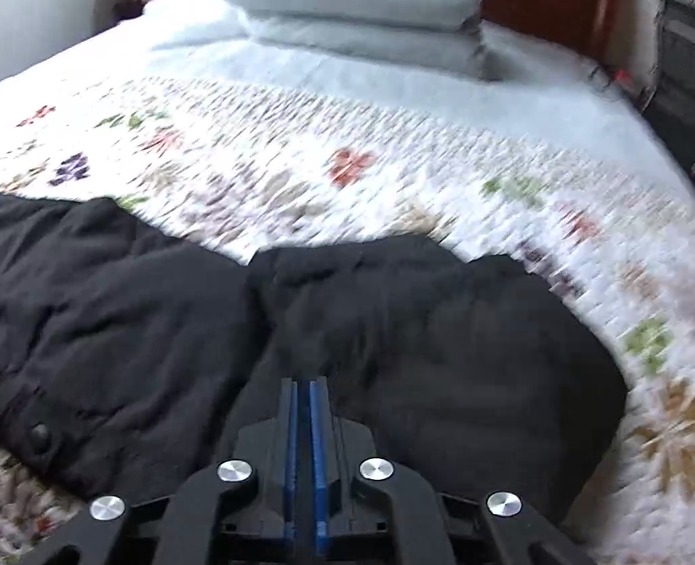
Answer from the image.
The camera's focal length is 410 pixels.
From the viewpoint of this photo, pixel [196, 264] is 30.6 cm away.
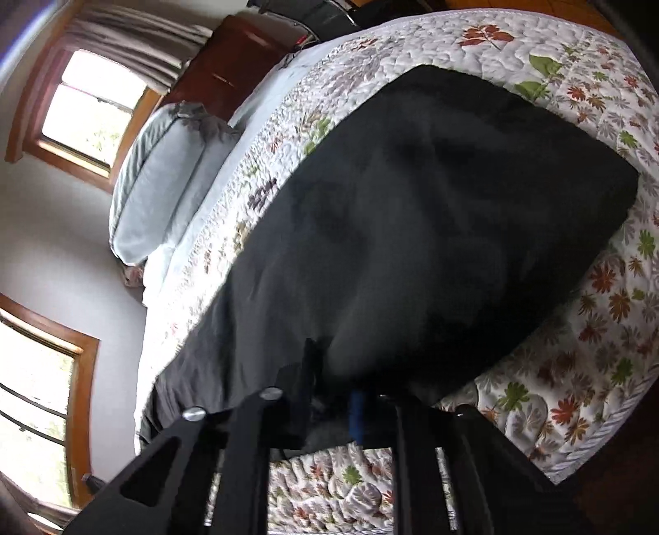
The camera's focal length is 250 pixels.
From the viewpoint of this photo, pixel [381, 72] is 23.5 cm away.
